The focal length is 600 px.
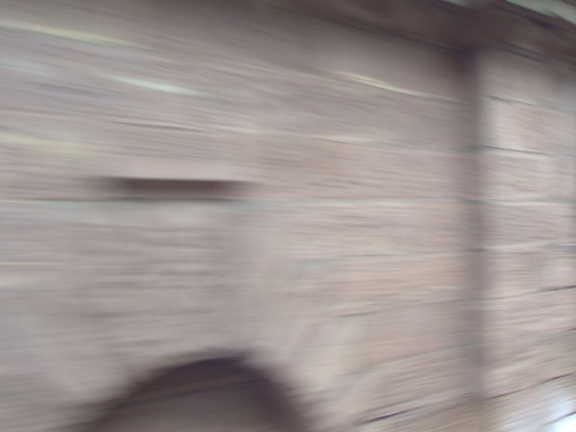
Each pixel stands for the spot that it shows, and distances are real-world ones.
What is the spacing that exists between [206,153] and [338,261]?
860 millimetres

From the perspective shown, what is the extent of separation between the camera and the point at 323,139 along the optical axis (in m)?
3.11

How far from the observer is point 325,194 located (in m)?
3.10

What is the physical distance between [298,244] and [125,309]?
0.87 meters

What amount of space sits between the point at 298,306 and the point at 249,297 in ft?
1.01

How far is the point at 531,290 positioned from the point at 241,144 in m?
2.11

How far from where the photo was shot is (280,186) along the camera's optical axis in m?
2.96

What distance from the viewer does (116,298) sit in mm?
2505

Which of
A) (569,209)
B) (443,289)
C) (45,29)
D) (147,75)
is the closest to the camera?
(45,29)

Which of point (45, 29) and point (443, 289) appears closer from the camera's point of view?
point (45, 29)

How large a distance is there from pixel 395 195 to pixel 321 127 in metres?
0.58

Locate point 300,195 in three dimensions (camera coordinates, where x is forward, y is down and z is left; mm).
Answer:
(3018, -97, -70)

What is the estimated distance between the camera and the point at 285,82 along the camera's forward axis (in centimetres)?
303

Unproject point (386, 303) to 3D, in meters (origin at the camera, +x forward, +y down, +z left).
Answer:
(3.28, 0.47, -0.54)

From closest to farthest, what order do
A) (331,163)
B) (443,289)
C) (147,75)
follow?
(147,75) → (331,163) → (443,289)

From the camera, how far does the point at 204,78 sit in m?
2.75

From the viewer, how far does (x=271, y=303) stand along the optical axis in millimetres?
2811

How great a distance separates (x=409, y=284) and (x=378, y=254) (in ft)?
0.94

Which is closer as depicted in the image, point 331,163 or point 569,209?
point 331,163

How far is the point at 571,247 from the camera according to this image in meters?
3.93

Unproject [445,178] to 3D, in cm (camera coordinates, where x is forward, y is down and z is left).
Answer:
(358, -23, -95)

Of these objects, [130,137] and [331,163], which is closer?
[130,137]

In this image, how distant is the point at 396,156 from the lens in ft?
11.0
